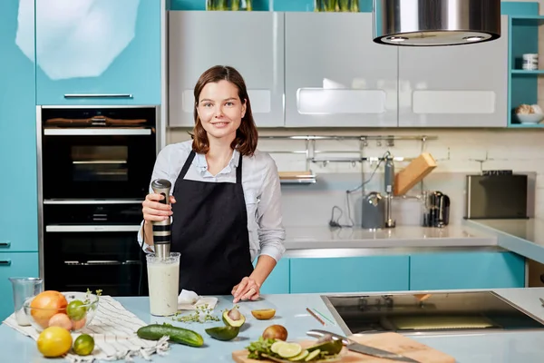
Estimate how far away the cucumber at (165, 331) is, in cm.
186.8
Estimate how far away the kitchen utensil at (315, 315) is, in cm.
215.3
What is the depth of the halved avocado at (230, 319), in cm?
196.8
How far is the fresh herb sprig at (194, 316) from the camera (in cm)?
209.6
